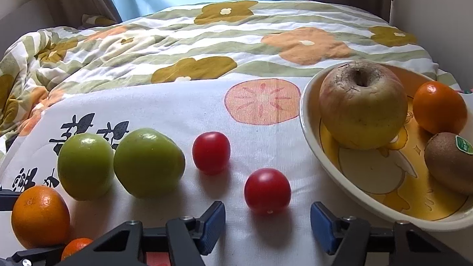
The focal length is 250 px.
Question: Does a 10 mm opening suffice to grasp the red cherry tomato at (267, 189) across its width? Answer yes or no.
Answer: No.

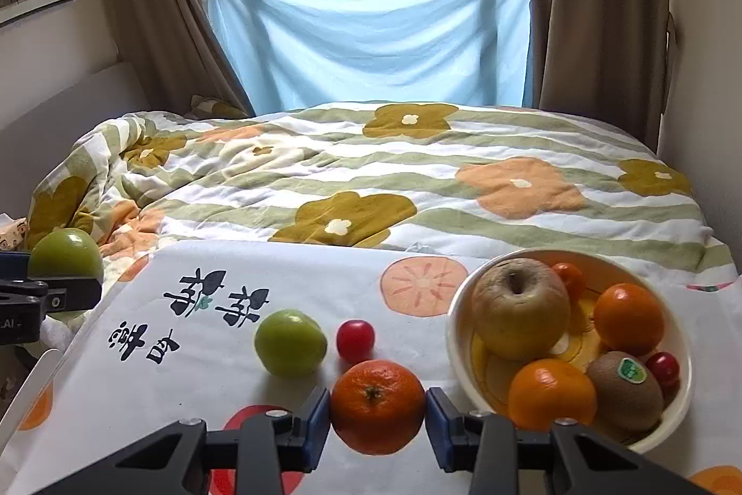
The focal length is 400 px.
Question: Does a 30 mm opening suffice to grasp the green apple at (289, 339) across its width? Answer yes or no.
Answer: No.

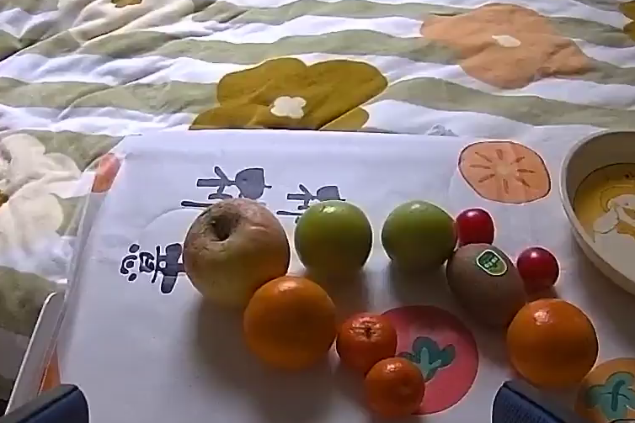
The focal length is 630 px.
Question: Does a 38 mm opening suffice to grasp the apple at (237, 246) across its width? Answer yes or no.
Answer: No.

